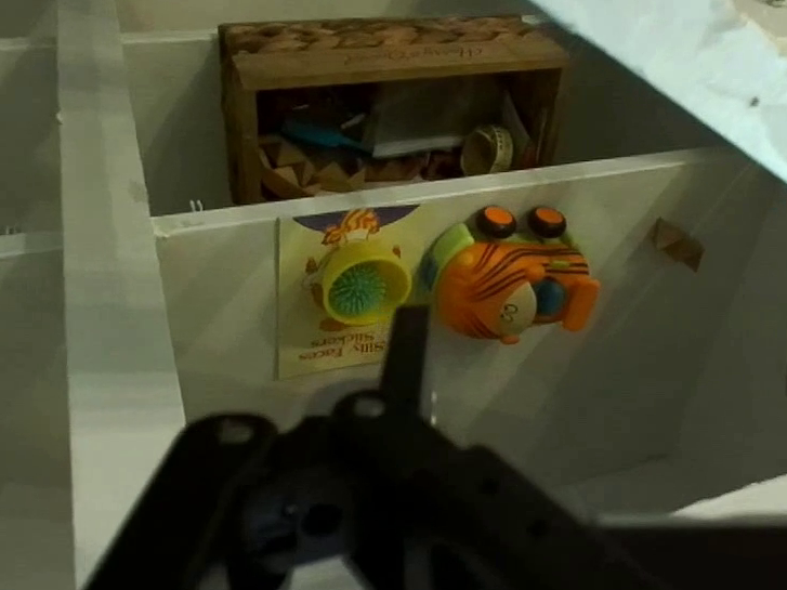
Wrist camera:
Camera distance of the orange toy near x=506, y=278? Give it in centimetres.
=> 53.1 centimetres.
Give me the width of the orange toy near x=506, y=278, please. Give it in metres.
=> 0.110 metres.
